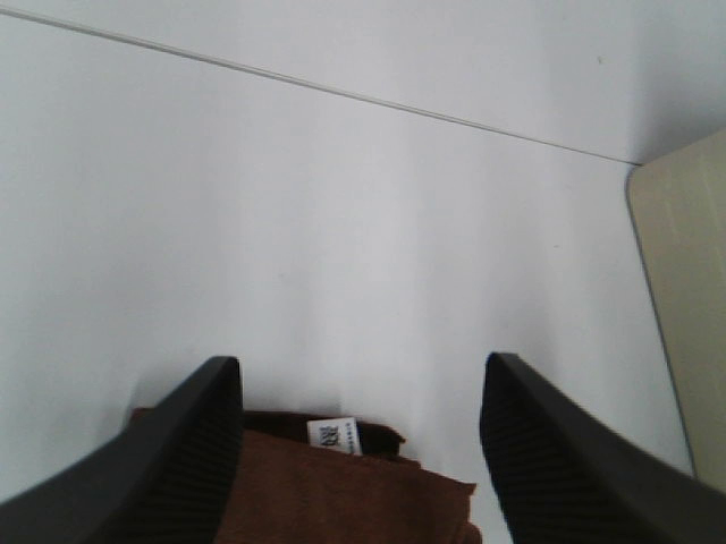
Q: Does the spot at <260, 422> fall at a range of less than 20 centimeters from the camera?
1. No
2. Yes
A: 1
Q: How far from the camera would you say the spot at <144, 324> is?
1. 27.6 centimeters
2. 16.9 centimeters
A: 1
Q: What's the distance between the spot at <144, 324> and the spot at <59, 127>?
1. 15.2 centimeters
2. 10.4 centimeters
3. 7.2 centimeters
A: 2
